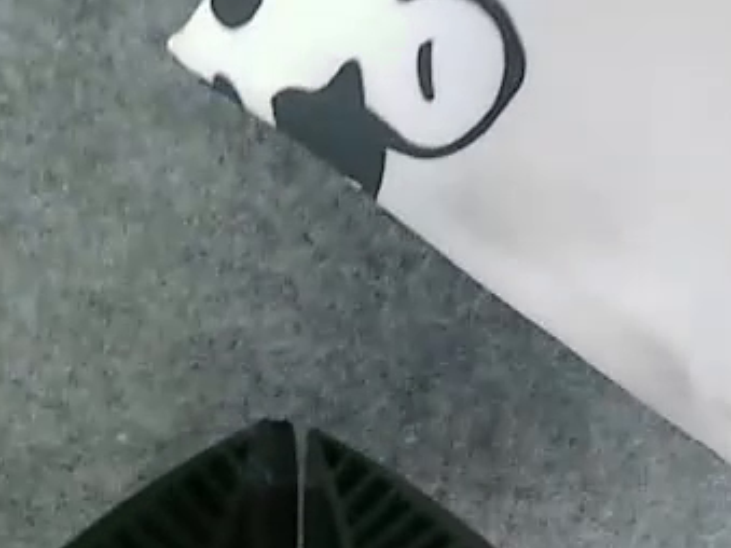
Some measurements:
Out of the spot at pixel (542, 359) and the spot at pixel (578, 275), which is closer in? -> The spot at pixel (578, 275)
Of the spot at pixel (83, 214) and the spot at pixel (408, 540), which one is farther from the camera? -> The spot at pixel (83, 214)
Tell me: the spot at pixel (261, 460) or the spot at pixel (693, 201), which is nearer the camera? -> The spot at pixel (261, 460)
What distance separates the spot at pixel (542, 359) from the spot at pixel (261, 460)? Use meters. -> About 0.121 m
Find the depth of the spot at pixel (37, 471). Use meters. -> About 0.242 m
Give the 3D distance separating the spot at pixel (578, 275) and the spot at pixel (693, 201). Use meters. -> About 0.022 m
